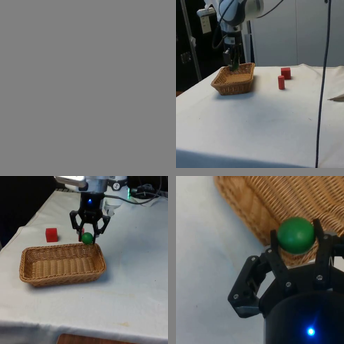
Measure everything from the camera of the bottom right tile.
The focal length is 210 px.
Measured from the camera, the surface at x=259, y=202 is 33.5 cm away.
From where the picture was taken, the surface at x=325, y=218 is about 34.3 cm away.
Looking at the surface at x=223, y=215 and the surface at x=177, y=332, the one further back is the surface at x=177, y=332.
